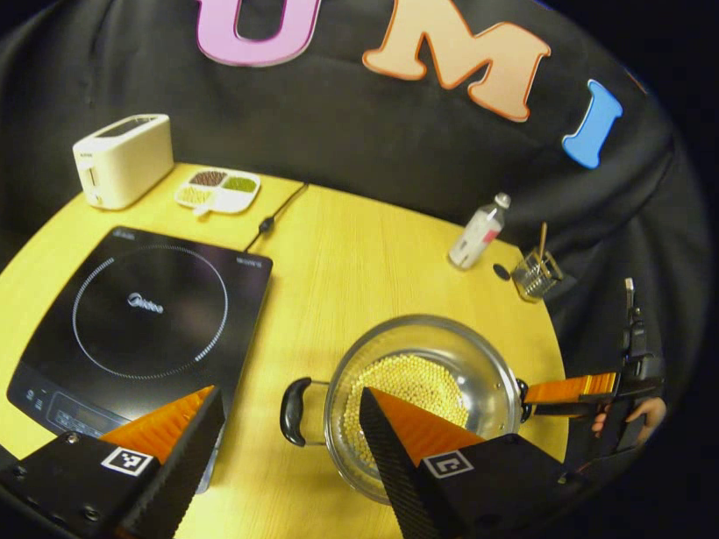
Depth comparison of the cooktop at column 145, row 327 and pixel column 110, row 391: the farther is the cooktop at column 145, row 327.
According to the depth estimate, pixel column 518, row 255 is 669 mm from the camera.
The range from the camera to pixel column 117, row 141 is 278 mm.
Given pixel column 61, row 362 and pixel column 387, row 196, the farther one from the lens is pixel column 387, row 196.
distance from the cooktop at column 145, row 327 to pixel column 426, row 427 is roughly 259 mm
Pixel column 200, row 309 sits 250 mm from the camera.
